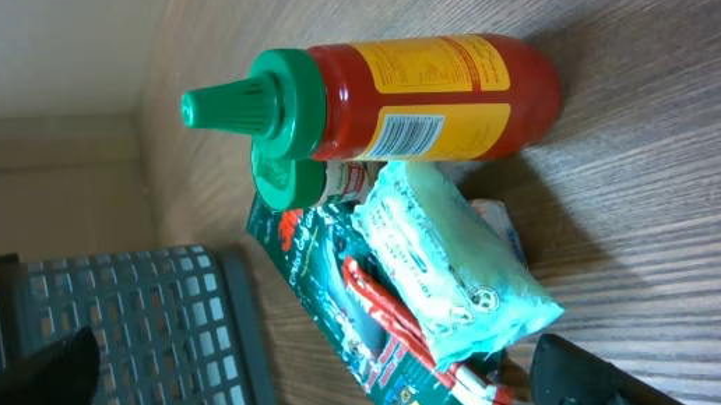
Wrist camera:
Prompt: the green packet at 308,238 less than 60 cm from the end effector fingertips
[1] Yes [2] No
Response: 1

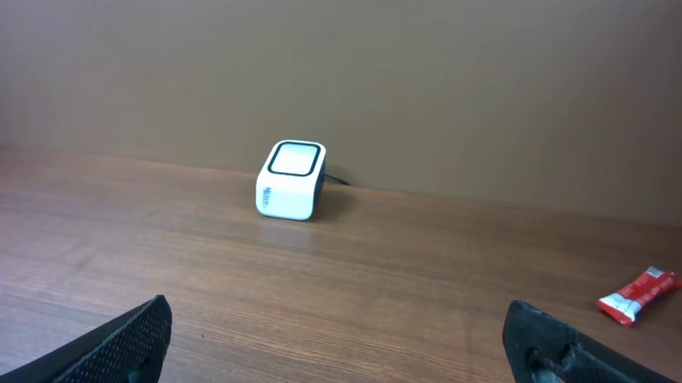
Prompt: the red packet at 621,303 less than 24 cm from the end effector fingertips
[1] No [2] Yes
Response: 1

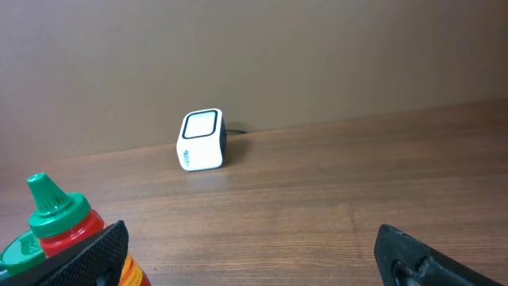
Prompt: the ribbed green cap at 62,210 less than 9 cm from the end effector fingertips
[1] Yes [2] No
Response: 2

